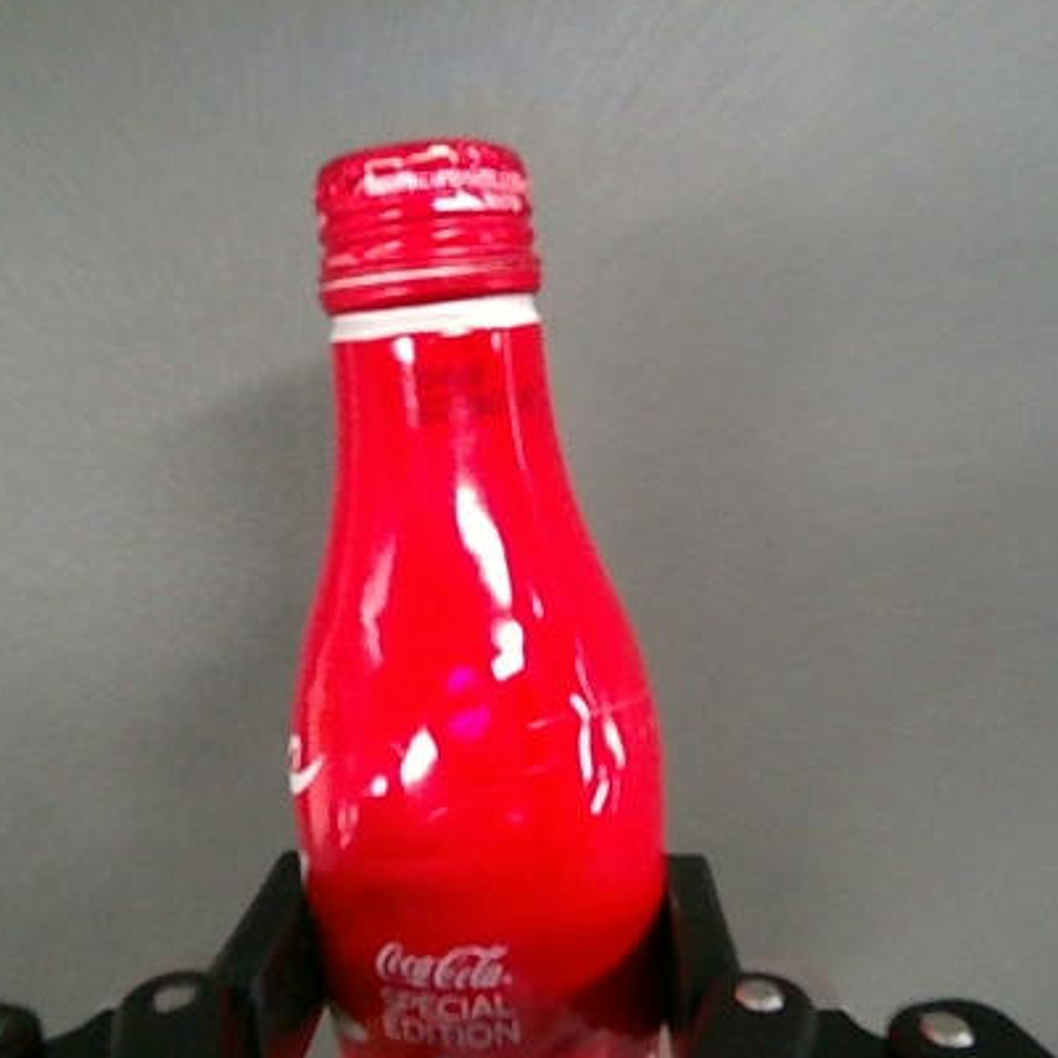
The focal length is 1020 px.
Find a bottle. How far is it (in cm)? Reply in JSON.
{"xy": [476, 750], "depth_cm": 12.3}
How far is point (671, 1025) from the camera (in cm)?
13.2
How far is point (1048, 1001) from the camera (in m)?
0.282
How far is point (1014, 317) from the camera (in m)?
0.243
